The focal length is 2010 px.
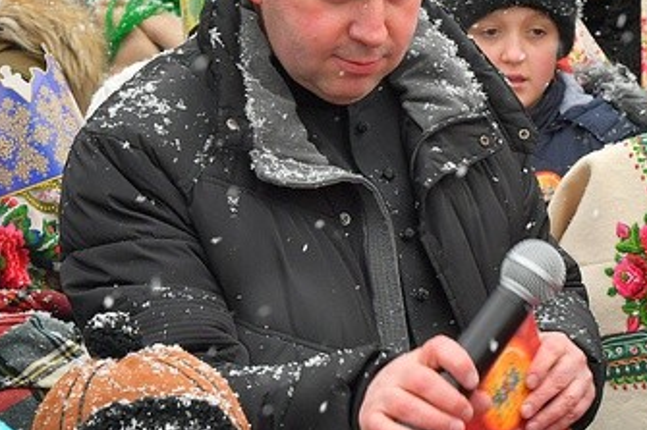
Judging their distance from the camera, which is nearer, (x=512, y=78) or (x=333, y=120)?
(x=333, y=120)

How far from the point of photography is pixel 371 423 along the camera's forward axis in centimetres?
288

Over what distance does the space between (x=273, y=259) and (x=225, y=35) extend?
0.43 meters

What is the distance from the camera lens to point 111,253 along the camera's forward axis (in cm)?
329

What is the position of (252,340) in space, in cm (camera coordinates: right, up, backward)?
(-12, -20, -330)

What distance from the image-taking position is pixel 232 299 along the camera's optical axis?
332 centimetres

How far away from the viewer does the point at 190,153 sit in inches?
132

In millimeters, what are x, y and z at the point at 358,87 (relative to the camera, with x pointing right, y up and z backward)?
(59, 216, -3410)

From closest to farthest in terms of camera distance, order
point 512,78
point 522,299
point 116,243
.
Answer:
point 522,299
point 116,243
point 512,78

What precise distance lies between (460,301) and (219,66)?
572 millimetres

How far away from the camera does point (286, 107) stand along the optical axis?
3.38 meters

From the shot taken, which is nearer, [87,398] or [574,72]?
[87,398]

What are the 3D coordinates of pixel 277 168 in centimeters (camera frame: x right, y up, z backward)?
(-8, 8, -329)

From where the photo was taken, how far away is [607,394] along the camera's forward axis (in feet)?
14.4

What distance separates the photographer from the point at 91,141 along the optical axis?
339 centimetres

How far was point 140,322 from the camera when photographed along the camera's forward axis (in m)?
3.22

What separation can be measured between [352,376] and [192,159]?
53 centimetres

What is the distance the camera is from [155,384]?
3.01m

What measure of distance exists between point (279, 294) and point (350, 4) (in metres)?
0.50

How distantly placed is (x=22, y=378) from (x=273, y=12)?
96cm

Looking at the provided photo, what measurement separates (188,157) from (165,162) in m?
0.04

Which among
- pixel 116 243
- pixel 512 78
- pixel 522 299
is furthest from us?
pixel 512 78

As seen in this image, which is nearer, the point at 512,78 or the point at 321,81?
the point at 321,81
